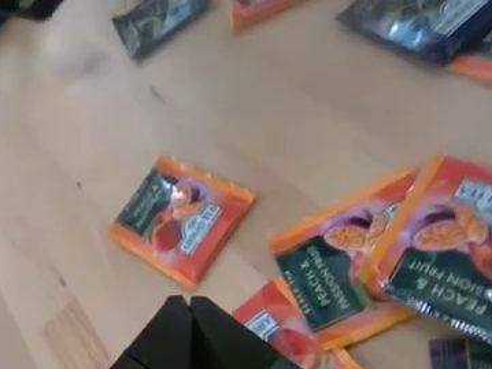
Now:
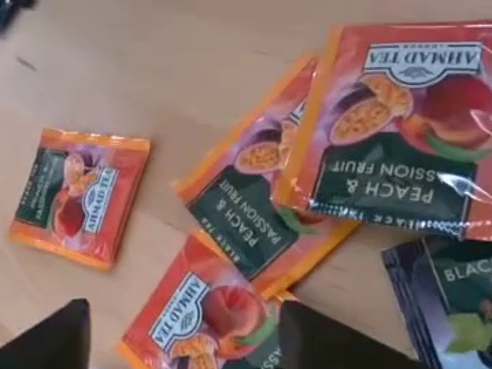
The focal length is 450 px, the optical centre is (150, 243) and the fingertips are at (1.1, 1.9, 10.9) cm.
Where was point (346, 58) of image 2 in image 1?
[440, 183]
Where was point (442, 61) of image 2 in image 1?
out of view
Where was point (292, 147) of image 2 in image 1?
[379, 238]
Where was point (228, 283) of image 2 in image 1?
[295, 328]
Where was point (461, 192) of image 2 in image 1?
out of view
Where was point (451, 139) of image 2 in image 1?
out of view
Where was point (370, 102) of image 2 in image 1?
[452, 223]
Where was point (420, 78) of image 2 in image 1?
out of view
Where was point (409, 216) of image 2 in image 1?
[461, 319]
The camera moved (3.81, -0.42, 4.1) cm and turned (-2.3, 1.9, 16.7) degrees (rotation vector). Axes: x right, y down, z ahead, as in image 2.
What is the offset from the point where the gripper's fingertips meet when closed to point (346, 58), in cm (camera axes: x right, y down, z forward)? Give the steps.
Same point in image 1: (440, 183)
Lens distortion: small
With the camera's turn undone = (440, 183) rotated by (2.3, -1.9, -16.7) degrees = (391, 88)
Disparity in x = 391 - 346 = 45 px
Pixels from centre = 391 - 150 = 241 px
Depth = (focal length × move right - pixels from centre × move ahead) / disparity = (450 × 3.81 - 241 × 4.1) / 45 = (1714.5 - 988.1) / 45 = 726.4 / 45 = 16.1 cm
Right of the camera = (x - centre x) × depth / focal length = (346 - 150) × 16.1 / 450 = 7.0 cm
Down from the camera = (y - centre y) × depth / focal length = (58 - 243) × 16.1 / 450 = -6.6 cm
Offset = (right, down, depth) - fingertips = (7.0, -6.6, 16.1) - (1.1, 1.9, 10.9) = (5.9, -8.5, 5.2) cm
Between the fingers? no
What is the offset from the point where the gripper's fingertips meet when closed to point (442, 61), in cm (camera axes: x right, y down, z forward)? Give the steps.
Same point in image 1: out of view, so can't triangulate
Depth by eye ≈ 13.9 cm
Right of the camera ≈ 9.2 cm
Down from the camera ≈ -5.7 cm
Offset = (right, down, depth) - fingertips = (9.2, -5.7, 13.9) - (1.1, 1.9, 10.9) = (8.1, -7.6, 3.0) cm
Between the fingers? no
